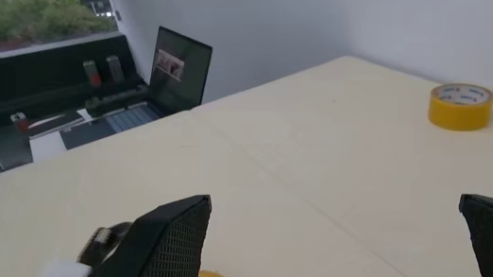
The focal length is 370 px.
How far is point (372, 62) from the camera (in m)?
0.878
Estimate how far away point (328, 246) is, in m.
0.382
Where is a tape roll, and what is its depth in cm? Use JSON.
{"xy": [460, 107], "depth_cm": 53.8}
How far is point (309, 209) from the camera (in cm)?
43.3
